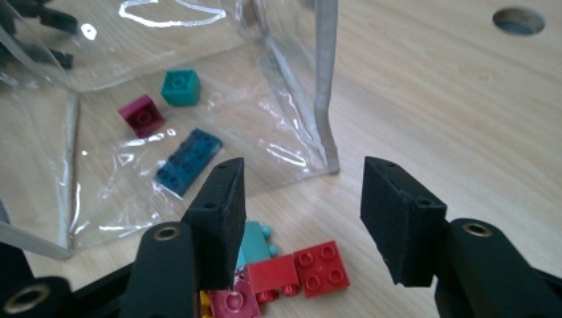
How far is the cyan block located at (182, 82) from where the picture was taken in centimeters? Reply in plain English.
Its depth is about 29.8 cm.
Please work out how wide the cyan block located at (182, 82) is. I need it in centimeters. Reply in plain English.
It measures about 3.7 cm.
